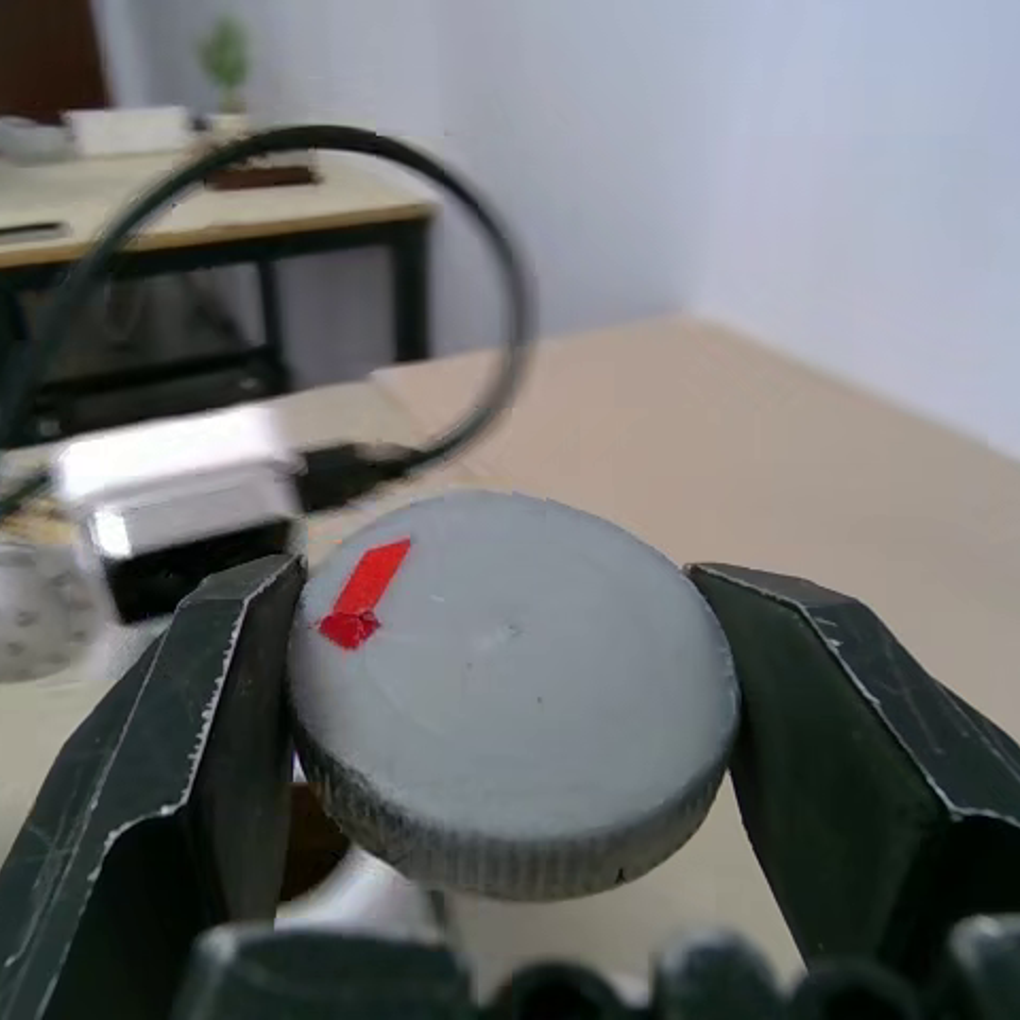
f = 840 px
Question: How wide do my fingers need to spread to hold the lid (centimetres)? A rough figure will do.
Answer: 4cm

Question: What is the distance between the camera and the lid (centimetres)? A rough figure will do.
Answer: 8cm

